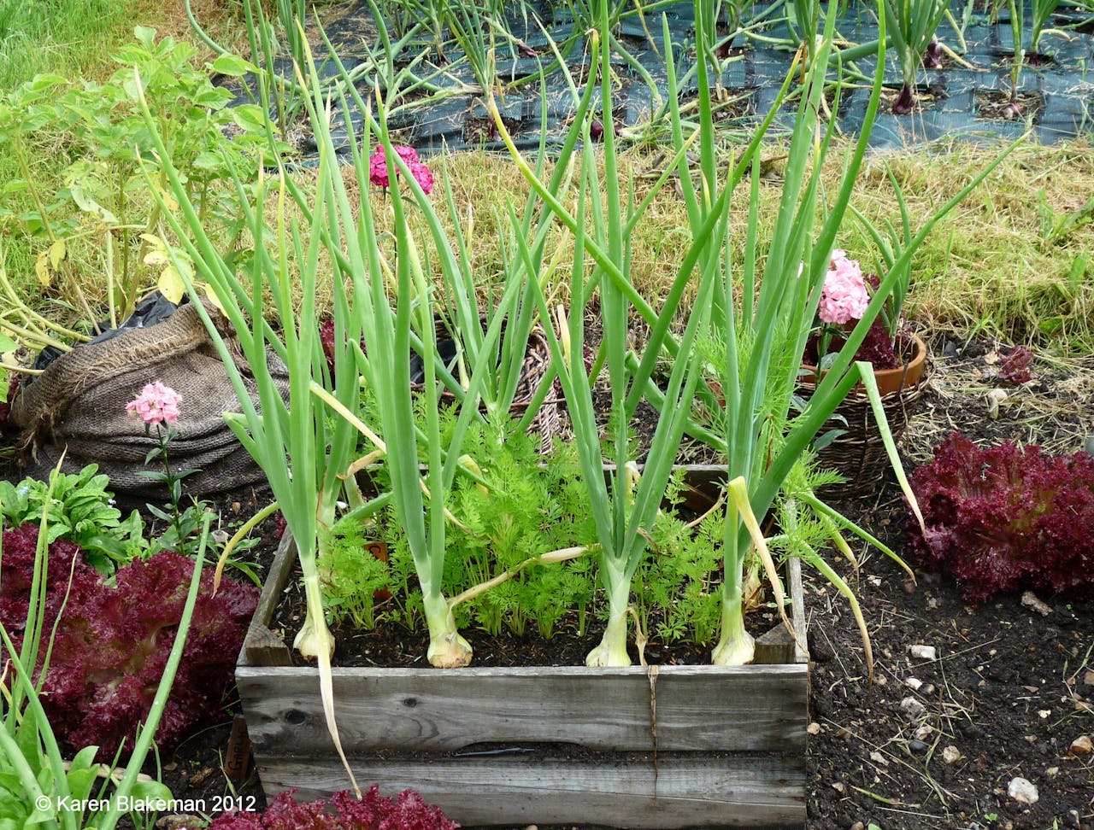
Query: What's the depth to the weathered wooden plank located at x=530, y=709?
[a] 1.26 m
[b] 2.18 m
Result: [a]
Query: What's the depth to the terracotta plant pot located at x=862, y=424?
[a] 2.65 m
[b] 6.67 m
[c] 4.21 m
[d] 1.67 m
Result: [d]
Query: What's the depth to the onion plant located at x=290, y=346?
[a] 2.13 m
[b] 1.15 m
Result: [b]
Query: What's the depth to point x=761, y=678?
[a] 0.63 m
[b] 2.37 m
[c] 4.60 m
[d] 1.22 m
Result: [d]
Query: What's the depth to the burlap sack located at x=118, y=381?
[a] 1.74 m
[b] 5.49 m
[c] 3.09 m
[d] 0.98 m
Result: [a]
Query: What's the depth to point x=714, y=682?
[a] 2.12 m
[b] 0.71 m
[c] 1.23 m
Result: [c]
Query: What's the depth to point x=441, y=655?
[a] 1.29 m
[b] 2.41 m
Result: [a]
